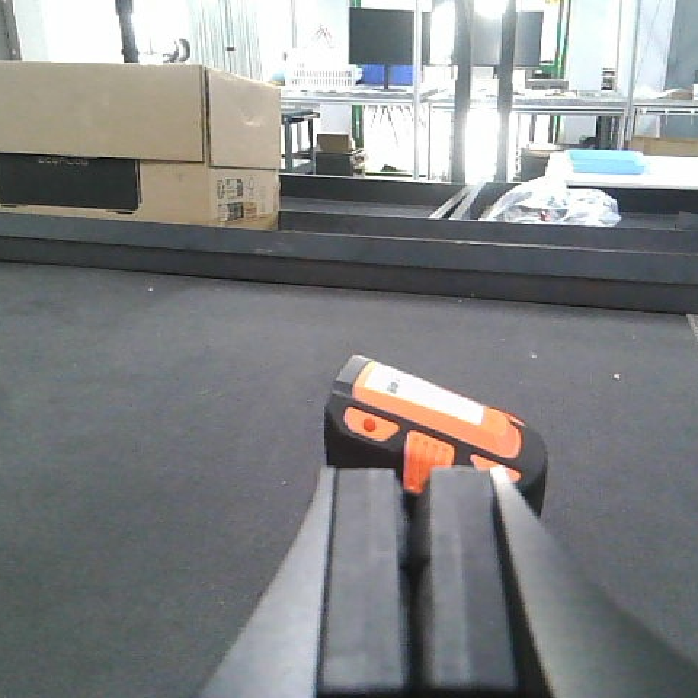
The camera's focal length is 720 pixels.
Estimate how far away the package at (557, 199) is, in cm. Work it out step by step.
True size ≈ 27.4 cm
Edges: (500, 197), (616, 203)
Apparent size = √((616 - 500)² + (203 - 197)²) = 116 px
Depth = focal length × true size / apparent size = 720 × 27.4 / 116 = 170.1 cm
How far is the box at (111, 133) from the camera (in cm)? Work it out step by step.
True size ≈ 22.3 cm
Edges: (108, 217), (115, 64)
Apparent size = √((115 - 108)² + (217 - 64)²) = 153 px
Depth = focal length × true size / apparent size = 720 × 22.3 / 153 = 104.9 cm
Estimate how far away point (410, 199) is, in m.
1.890
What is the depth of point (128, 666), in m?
0.411
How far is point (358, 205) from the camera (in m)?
1.825
